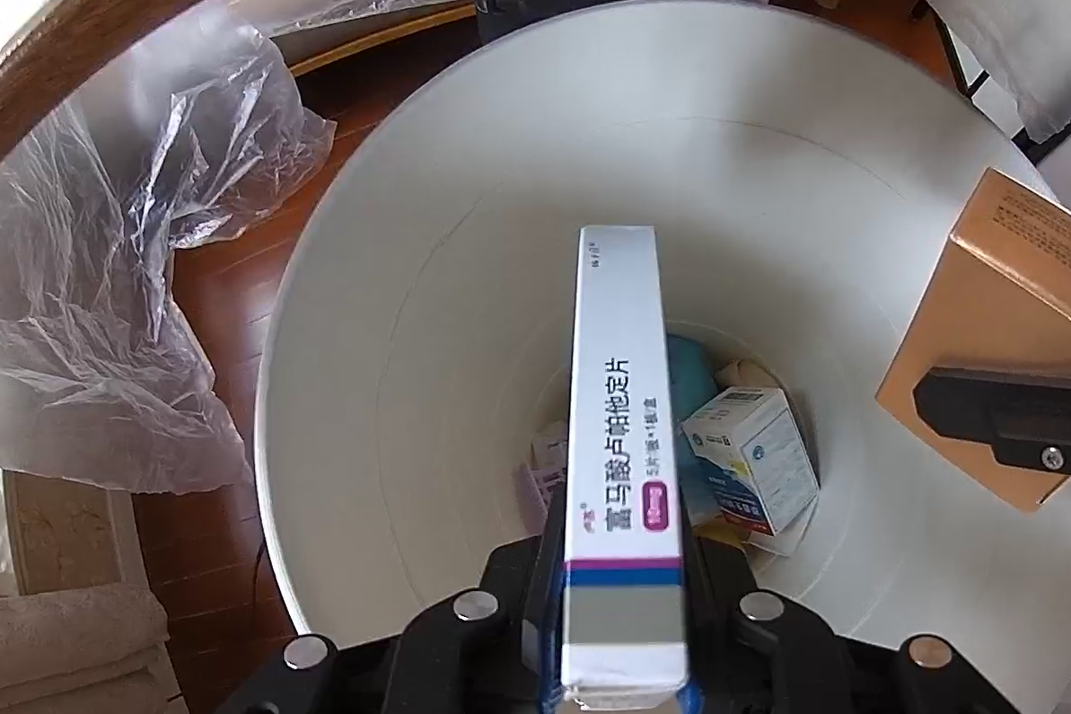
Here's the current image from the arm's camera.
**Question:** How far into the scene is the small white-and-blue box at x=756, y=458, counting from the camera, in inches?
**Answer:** ~11.3in

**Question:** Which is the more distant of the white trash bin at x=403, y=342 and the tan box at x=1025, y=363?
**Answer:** the white trash bin

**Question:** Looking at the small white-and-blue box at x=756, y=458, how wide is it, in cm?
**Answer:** ~6.0cm

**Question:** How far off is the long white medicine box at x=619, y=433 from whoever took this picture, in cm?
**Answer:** ~8.4cm

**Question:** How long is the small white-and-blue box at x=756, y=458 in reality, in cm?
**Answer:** ~8.8cm

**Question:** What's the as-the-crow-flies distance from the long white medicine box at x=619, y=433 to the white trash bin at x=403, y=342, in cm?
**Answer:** ~12.3cm

